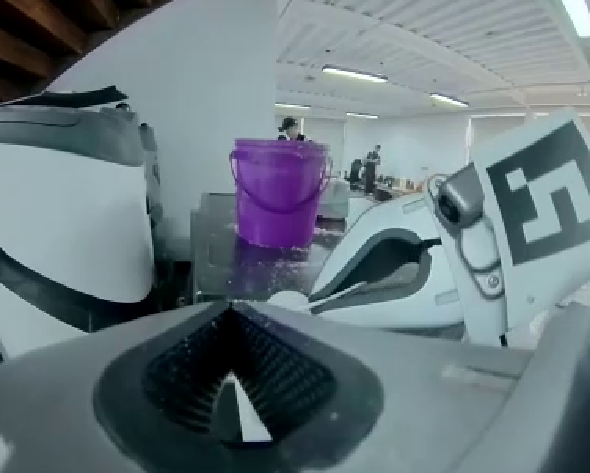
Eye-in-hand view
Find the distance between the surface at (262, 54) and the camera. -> Roughly 131.1 centimeters
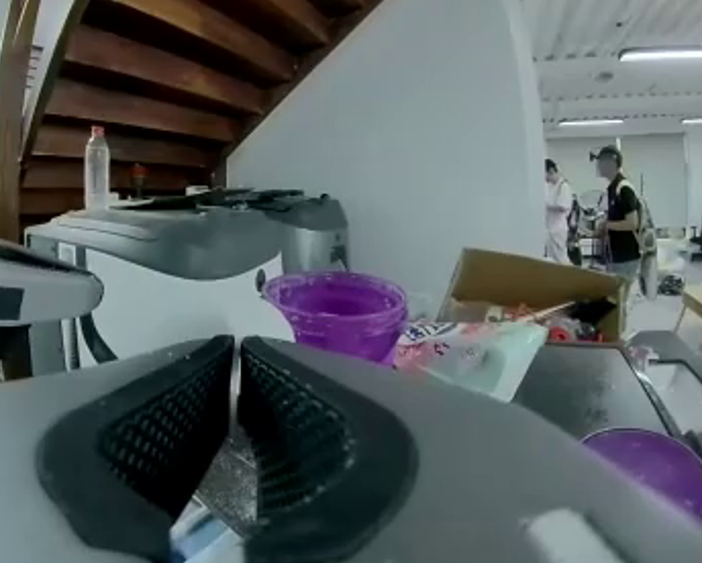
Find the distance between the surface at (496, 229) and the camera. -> Roughly 144.7 centimeters
